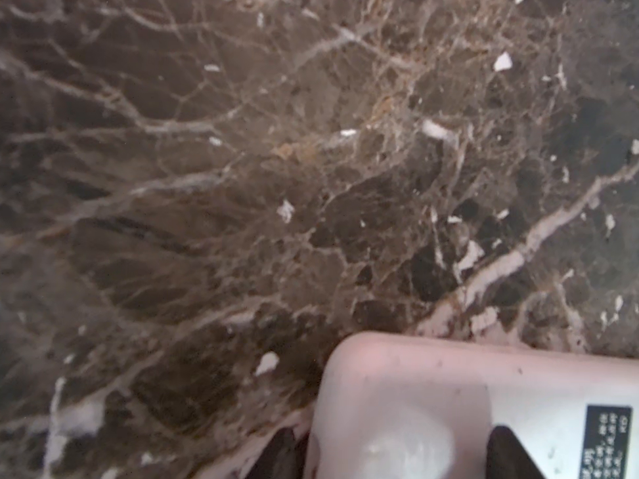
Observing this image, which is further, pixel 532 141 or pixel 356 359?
pixel 532 141

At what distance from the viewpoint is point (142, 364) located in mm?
96

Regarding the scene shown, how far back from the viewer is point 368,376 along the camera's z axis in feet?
0.29

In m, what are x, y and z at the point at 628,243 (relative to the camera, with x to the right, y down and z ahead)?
(0.100, 0.002, 0.131)

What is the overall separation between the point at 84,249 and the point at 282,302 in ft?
0.13

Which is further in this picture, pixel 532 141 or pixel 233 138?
pixel 532 141

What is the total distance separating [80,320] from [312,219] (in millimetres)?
48

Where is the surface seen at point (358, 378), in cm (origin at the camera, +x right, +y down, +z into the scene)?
(0.8, 2.5, 8.8)

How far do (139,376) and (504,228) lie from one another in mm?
93

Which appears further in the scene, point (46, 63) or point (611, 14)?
point (611, 14)

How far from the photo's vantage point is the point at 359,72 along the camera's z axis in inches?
4.07

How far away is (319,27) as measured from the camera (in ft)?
0.33

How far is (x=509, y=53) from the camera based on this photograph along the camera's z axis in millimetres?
115

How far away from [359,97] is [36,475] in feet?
0.31

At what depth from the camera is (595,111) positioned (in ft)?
0.41

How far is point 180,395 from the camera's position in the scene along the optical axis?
0.10 m

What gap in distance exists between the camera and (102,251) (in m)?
0.09

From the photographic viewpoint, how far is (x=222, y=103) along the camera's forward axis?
0.315 ft

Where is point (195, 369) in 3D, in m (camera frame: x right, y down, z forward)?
(-0.025, 0.024, 0.098)

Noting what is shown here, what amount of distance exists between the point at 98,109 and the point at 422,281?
0.258ft
